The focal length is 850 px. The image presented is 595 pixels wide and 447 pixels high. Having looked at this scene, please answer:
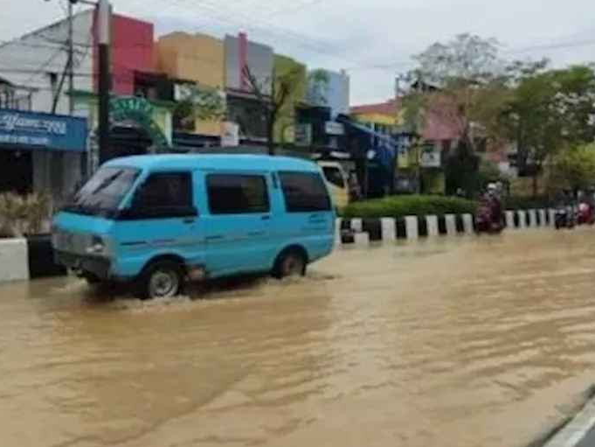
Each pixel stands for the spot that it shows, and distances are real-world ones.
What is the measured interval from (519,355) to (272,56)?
32.3m

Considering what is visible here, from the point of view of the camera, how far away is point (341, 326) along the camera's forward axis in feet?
28.2

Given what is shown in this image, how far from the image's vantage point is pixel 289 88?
121 feet

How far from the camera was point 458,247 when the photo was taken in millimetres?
18898

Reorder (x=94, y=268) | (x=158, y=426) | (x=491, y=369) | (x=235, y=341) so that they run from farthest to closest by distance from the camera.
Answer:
(x=94, y=268)
(x=235, y=341)
(x=491, y=369)
(x=158, y=426)

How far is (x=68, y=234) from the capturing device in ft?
33.7

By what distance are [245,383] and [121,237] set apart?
13.4 ft

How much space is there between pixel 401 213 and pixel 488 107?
14158mm

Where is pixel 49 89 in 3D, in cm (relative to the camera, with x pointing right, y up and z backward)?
(-943, 509, -3291)

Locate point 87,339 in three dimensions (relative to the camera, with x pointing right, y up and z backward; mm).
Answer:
(-1948, -1081, -8018)

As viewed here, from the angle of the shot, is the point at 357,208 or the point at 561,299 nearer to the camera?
the point at 561,299

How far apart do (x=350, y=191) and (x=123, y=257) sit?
64.0 ft

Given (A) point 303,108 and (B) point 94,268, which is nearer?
(B) point 94,268

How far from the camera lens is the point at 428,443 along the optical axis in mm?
4516

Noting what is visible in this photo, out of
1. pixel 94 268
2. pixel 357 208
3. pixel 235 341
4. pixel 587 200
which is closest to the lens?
pixel 235 341

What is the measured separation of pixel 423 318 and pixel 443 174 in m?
29.8

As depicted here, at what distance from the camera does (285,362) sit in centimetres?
693

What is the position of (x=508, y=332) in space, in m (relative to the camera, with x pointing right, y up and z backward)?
(2.03, -1.05, -8.10)

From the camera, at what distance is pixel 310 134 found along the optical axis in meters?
39.0

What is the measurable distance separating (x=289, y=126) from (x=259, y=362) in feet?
103

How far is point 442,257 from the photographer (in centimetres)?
1636

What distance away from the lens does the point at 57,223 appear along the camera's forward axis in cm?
1058
